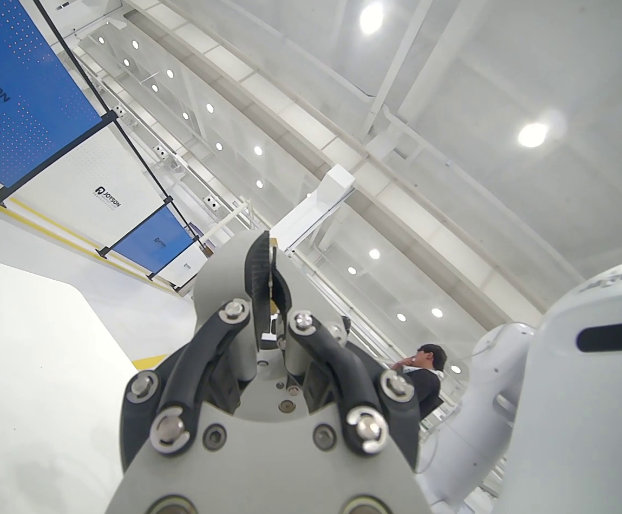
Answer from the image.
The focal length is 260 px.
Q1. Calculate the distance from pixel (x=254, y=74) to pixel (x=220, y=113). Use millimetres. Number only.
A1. 1311

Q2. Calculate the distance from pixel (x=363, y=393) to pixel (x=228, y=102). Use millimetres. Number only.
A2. 7651

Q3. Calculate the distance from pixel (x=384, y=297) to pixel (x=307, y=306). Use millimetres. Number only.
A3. 7617

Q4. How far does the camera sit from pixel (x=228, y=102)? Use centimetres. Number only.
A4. 626.4

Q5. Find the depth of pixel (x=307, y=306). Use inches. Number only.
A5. 4.2

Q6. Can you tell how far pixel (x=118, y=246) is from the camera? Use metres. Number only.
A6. 2.995

